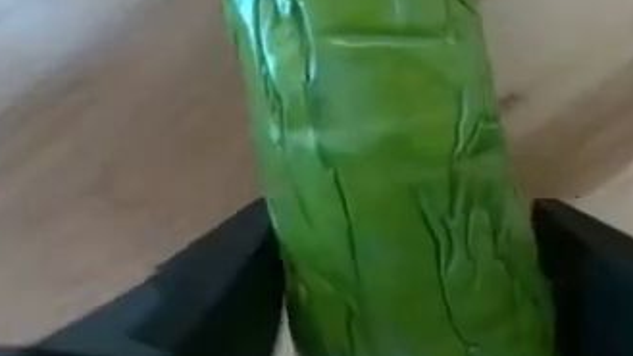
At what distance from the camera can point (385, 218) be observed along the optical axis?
0.085 metres

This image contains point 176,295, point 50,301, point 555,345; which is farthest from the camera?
point 50,301

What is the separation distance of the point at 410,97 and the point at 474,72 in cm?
1.0

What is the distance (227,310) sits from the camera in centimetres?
7.3

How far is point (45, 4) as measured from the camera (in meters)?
0.101

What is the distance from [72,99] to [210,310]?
2.19 inches

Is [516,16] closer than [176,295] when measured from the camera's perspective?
No

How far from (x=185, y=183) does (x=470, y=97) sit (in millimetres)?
54

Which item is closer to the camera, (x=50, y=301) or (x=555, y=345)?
(x=555, y=345)

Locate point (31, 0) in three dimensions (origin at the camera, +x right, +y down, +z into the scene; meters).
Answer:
(-0.045, -0.028, 0.101)

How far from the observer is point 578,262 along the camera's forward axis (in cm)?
8.6

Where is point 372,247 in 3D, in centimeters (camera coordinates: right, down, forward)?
(0.8, 0.9, 8.6)

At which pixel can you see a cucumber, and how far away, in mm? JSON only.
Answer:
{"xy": [370, 114], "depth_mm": 82}

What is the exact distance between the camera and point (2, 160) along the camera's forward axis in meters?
0.109

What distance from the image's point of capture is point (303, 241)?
0.089m

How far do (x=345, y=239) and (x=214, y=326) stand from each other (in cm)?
2.5

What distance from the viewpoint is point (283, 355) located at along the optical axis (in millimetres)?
125

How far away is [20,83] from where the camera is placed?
10.5cm
